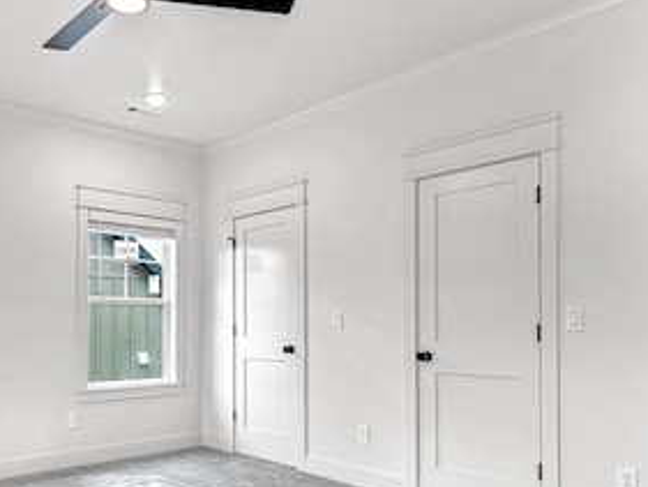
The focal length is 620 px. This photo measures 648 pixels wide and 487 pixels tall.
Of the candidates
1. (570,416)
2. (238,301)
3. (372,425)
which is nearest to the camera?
(570,416)

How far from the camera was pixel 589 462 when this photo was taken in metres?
3.32

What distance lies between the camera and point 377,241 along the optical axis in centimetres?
430

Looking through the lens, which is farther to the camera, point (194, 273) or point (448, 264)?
point (194, 273)

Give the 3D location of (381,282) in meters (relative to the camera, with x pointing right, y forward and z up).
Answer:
(0.33, 4.23, -0.28)

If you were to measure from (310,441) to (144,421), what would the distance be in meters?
1.41

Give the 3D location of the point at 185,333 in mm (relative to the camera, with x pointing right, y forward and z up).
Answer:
(-1219, 5230, -783)

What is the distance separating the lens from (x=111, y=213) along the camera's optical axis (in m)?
4.80

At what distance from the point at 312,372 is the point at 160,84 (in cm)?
226

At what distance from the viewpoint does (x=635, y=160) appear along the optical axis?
3.39 metres

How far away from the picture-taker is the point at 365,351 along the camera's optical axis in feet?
14.0

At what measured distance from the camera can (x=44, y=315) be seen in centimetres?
427

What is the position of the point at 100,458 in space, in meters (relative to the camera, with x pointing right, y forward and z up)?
(-1.73, 4.43, -1.66)

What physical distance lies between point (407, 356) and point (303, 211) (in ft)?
4.52

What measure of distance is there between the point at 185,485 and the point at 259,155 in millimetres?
2626

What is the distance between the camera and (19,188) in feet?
13.9

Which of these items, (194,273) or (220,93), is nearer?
(220,93)

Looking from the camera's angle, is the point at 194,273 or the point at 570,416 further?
the point at 194,273

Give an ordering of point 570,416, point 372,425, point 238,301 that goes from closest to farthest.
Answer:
point 570,416 < point 372,425 < point 238,301

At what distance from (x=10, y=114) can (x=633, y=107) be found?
3.75 metres

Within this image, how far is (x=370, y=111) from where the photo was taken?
14.6 feet

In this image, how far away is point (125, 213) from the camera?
192 inches

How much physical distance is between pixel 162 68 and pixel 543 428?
2.97 m
